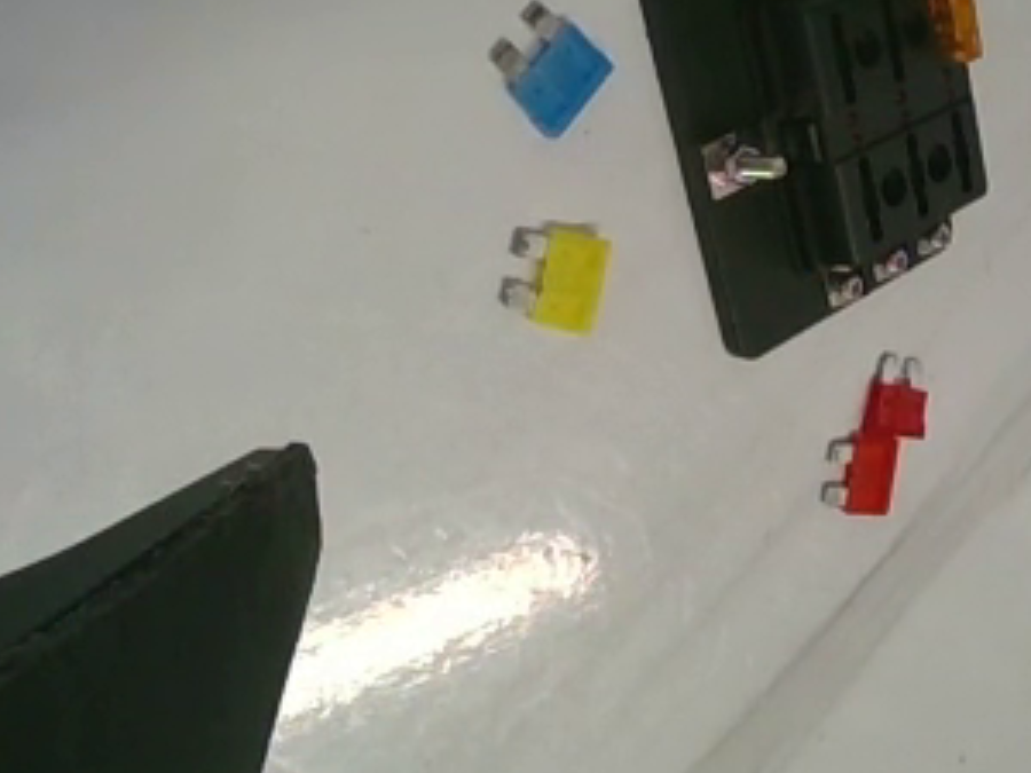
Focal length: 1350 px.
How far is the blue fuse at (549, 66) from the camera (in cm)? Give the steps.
True size ≈ 1.8 cm
Edges: (517, 99), (583, 33)
Size in pixels = √((583 − 517)² + (99 − 33)²) = 93 px
Depth = focal length × true size ÷ size in pixels = 1350 × 1.8 ÷ 93 = 26.1 cm
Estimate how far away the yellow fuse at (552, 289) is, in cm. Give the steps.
True size ≈ 1.9 cm
Edges: (545, 325), (566, 227)
Size in pixels = √((566 − 545)² + (325 − 227)²) = 100 px
Depth = focal length × true size ÷ size in pixels = 1350 × 1.9 ÷ 100 = 25.6 cm
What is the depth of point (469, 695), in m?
0.258
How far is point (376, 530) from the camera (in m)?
0.240
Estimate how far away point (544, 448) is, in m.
0.261
